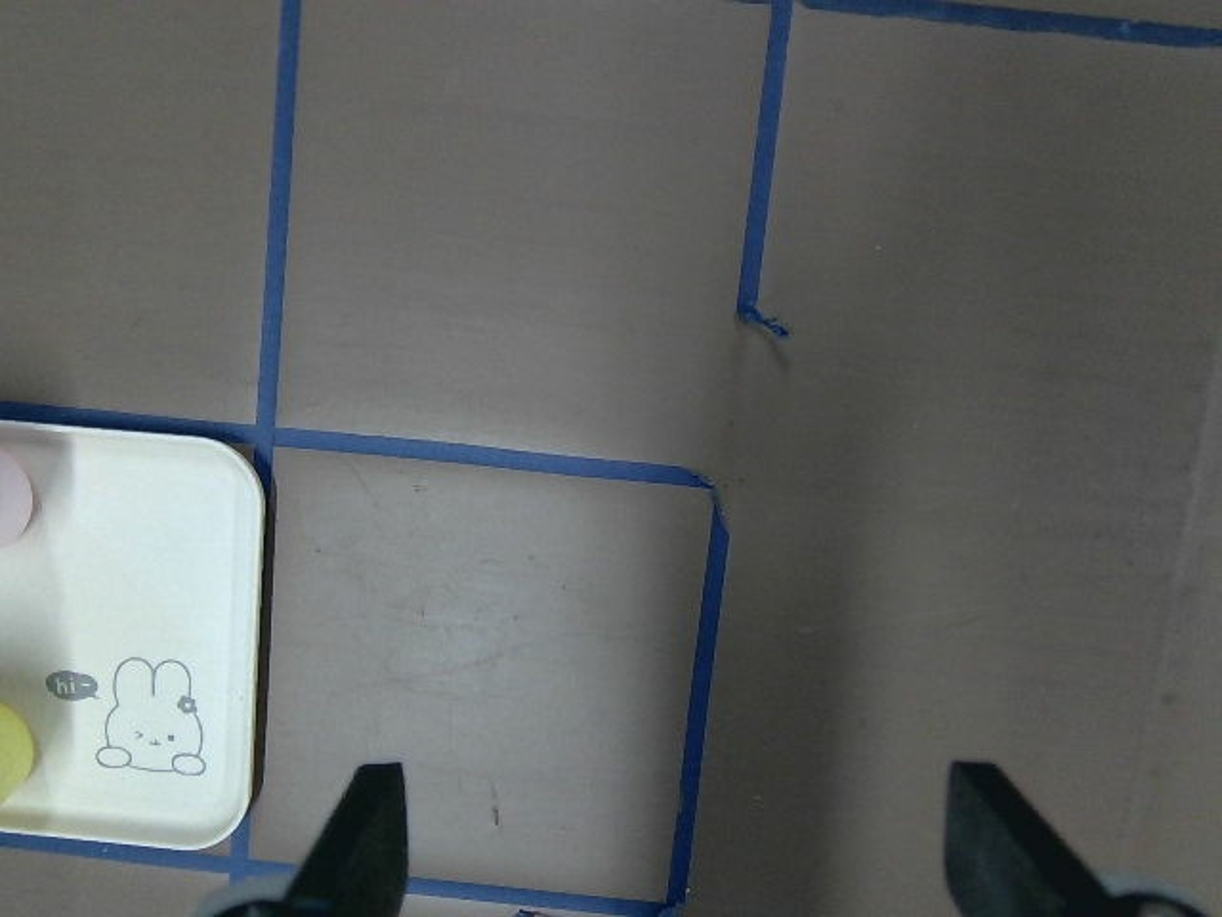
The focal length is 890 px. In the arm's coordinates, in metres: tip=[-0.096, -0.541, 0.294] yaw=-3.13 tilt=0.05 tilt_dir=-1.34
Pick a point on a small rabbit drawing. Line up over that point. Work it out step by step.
Small rabbit drawing: pixel (155, 734)
Spot straight below the gripper: (651, 537)
Offset right in the picture ≈ -0.270 m
Offset up in the picture ≈ -0.103 m
Picture right, in the arm's axes = (cos(yaw), sin(yaw)) = (cos(-3.13), sin(-3.13)) = (-1.000, -0.012)
Picture up, in the arm's axes = (-sin(yaw), cos(yaw)) = (0.012, -1.000)
Move = offset right × picture right + offset up × picture up = -0.270 × (-1.000, -0.012) + (-0.103) × (0.012, -1.000) = (0.269, 0.106) m
New position = tip + move = (-0.096, -0.541) + (0.269, 0.106) = (0.173, -0.435) m
Length of the move = √(0.269² + 0.106²) = 0.289 m
Lined up before the move (within 0.02 m)? 0.289 ≥ 0.02, so no
